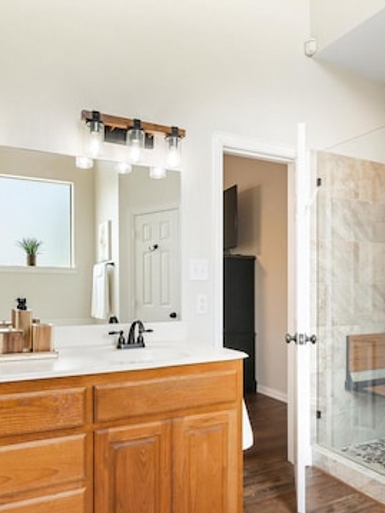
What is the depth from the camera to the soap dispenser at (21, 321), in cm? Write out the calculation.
Edge pixels: (23, 297), (23, 350)
Actual size parallel to the image plane ≈ 24.3 cm
Apparent size = 350 - 297 = 53 px
Focal length ≈ 420 px
Depth = focal length × actual size / apparent size = 420 × 24.3 / 53 = 192.6 cm
